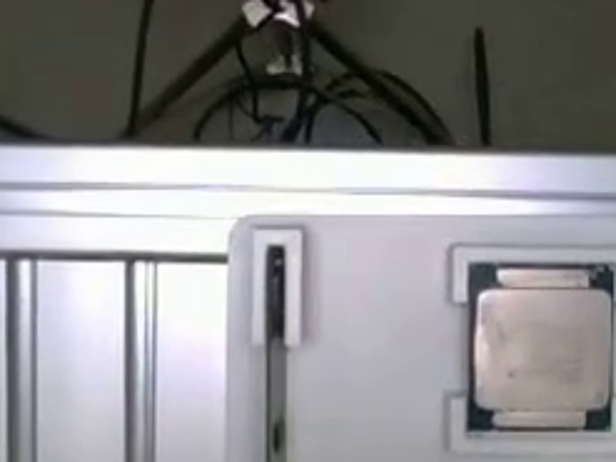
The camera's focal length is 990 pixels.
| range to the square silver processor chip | 30.1 cm |
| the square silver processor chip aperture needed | 4.3 cm |
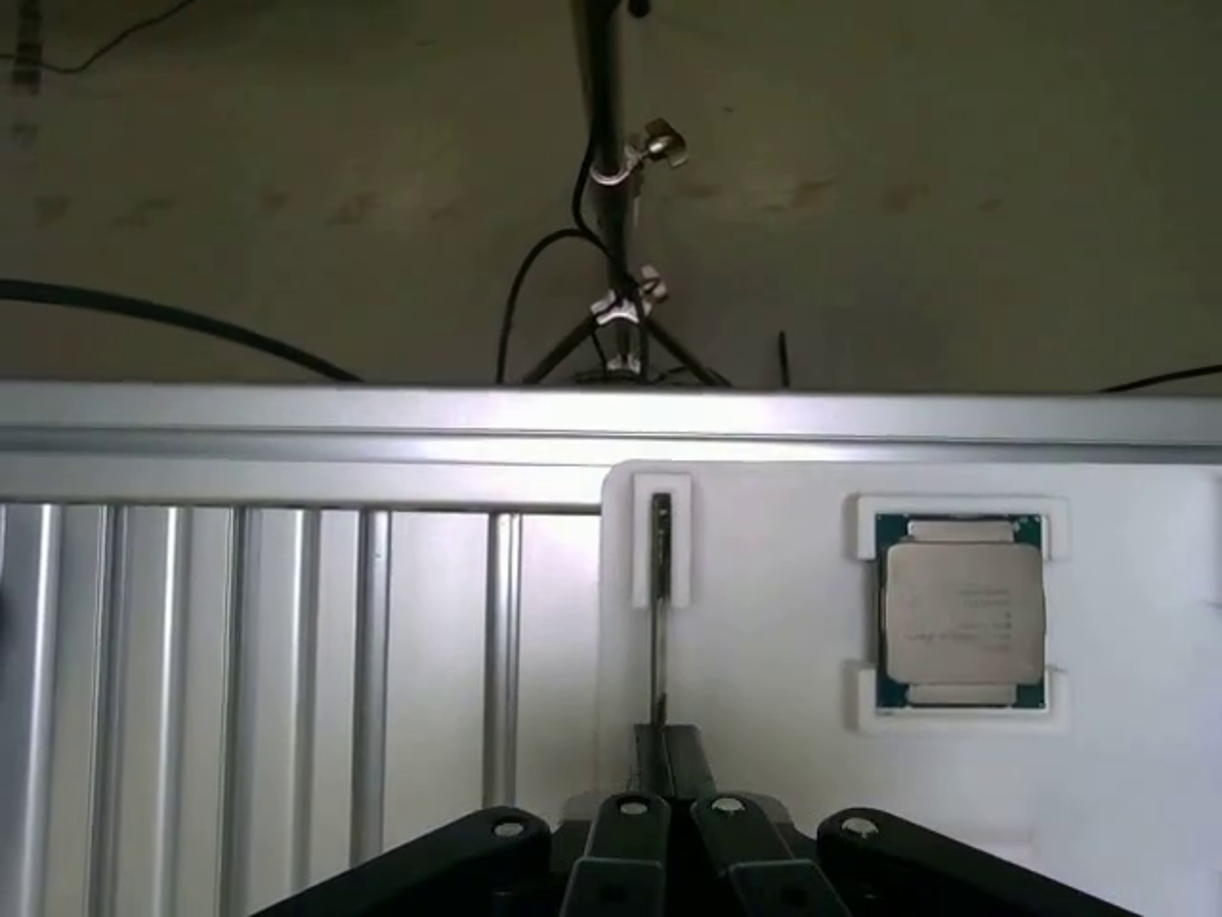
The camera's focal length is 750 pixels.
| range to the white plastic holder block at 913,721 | 20.3 cm |
